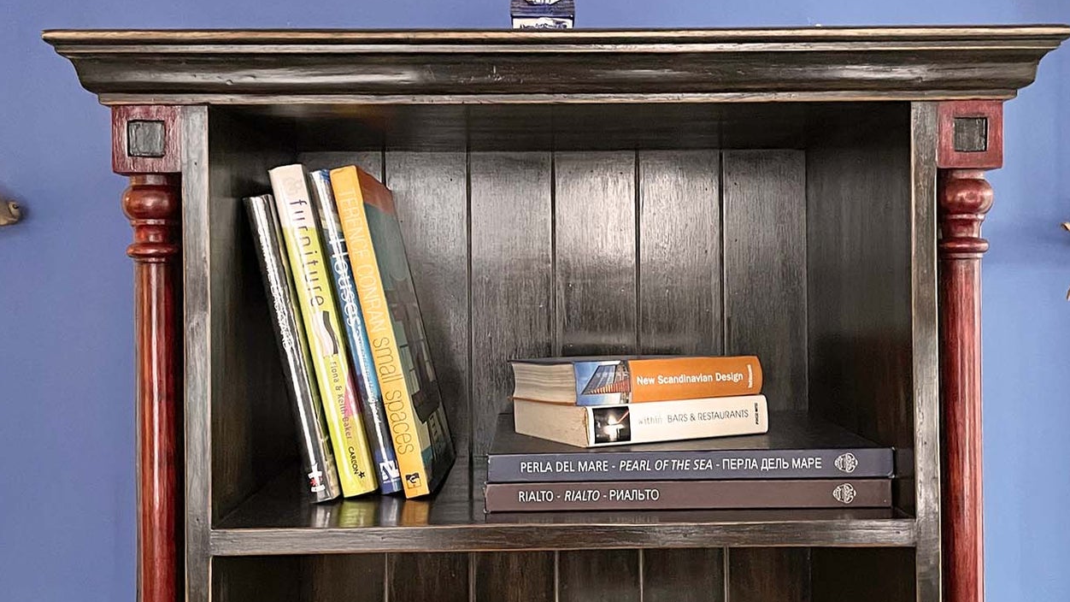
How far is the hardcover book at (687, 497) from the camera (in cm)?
101.0
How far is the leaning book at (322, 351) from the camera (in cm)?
106.0
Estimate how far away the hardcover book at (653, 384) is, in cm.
108.7
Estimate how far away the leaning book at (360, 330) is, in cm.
106.3
